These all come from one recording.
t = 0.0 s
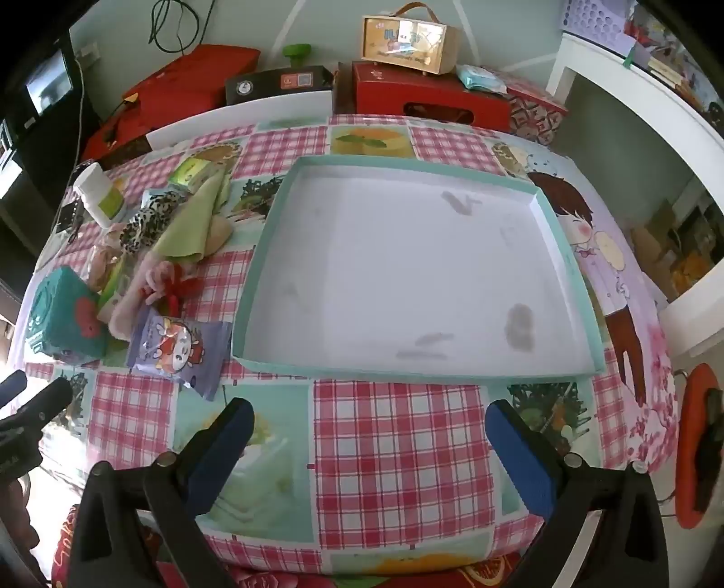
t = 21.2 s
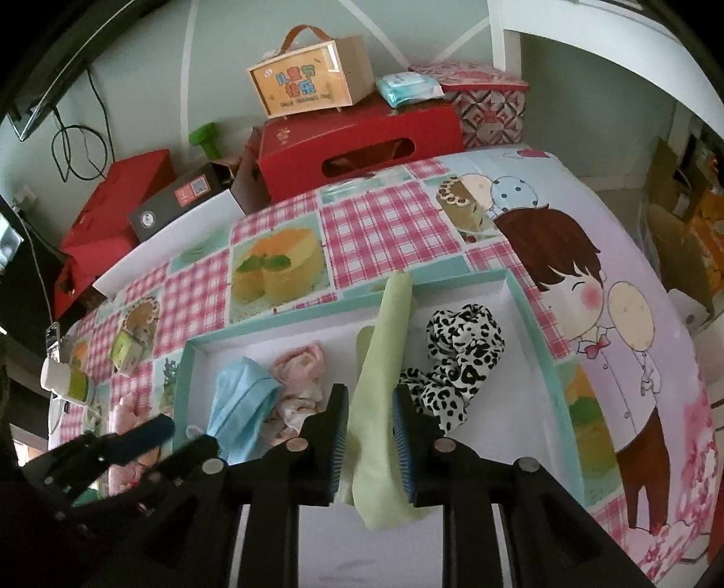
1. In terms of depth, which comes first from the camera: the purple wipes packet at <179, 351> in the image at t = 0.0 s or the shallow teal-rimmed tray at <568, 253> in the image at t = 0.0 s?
the purple wipes packet
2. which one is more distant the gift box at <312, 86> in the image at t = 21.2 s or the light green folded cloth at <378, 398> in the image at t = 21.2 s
the gift box
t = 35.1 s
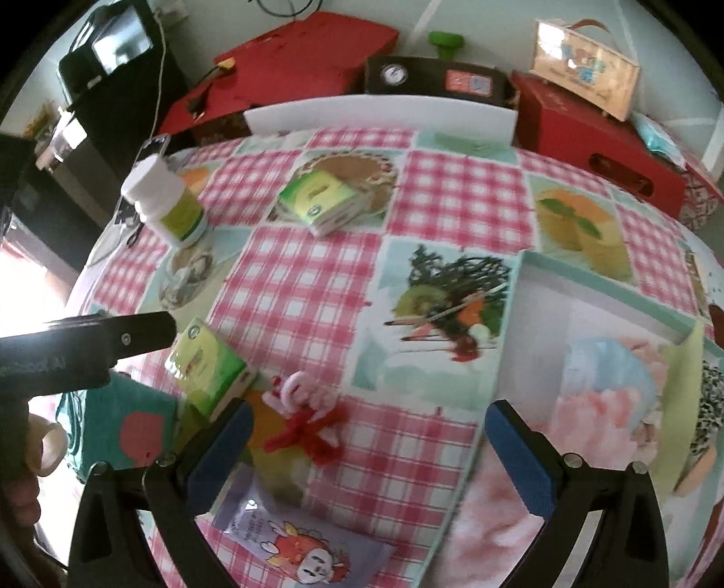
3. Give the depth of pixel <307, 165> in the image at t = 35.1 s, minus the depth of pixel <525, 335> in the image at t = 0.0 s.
0.055 m
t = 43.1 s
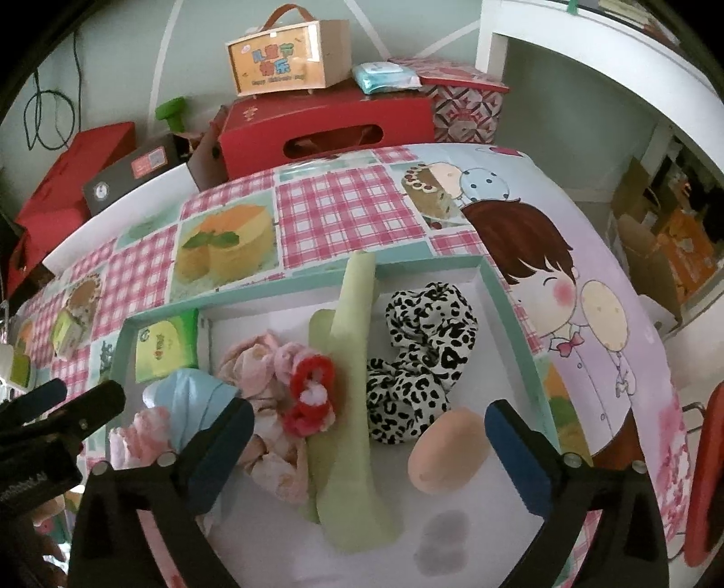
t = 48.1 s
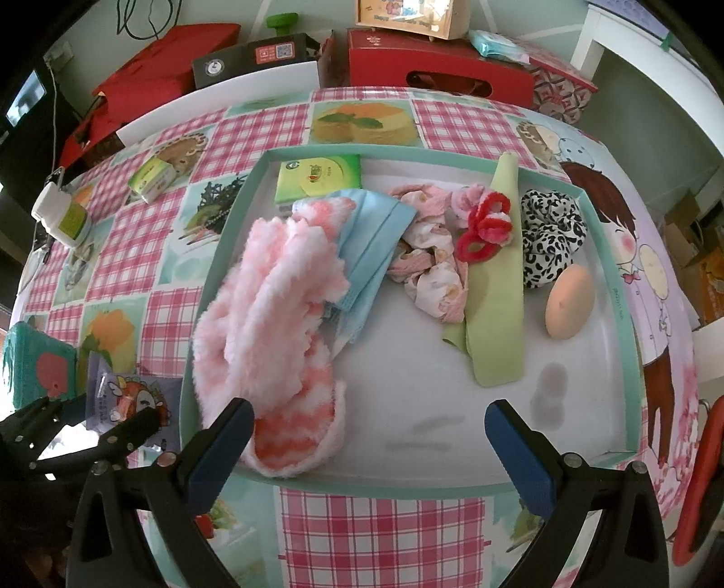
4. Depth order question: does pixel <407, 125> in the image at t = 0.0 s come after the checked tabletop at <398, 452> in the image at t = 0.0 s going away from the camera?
yes
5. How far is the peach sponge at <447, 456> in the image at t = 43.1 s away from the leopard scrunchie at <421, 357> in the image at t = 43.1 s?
0.051 m
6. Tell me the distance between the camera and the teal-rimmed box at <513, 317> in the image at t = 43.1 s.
0.154 m
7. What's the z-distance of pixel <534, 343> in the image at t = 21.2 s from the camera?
0.168 m
